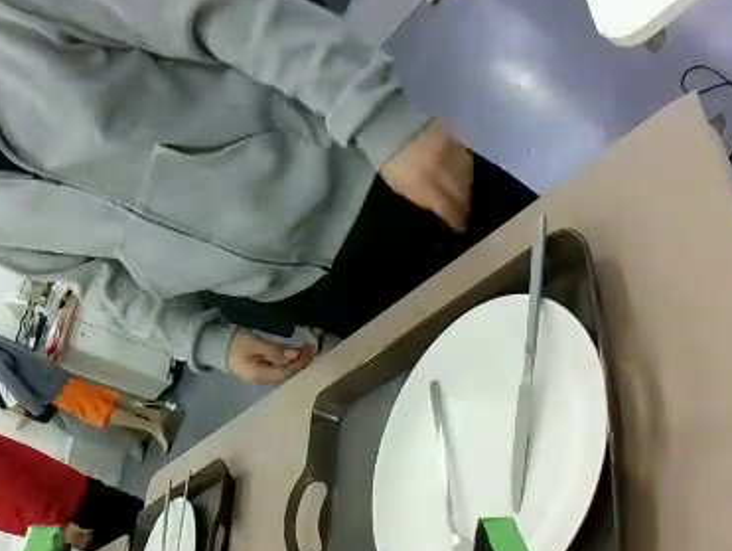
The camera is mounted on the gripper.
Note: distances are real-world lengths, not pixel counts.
**For the log: distance between point <68, 443> and point <70, 362>?**
A straight line from point <68, 443> to point <70, 362> would be 0.83 m long.

**I'd like the distance from the camera to point <650, 70>.**
Along the camera's viewing axis, point <650, 70> is 1.72 m out.

**What's the range from the camera to point <281, 220>?**
Looking through the camera, point <281, 220> is about 0.80 m away.

**More than 5 m between the camera and point <70, 362>? (yes/no)**
no

**Work out how much farther point <472, 66> lies from the camera than point <18, 95> does.**
Relative to the camera, point <472, 66> is deeper than point <18, 95> by 1.87 m.

**For this image, determine the depth of point <162, 407>.**
Relative to the camera, point <162, 407> sits at a depth of 3.98 m.

**camera to point <68, 443> distance pls**
From where the picture was taken, point <68, 443> is about 4.27 m away.

**distance from point <472, 66> to point <18, 95>?**
In the real scene, point <472, 66> and point <18, 95> are separated by 2.09 m, point to point.

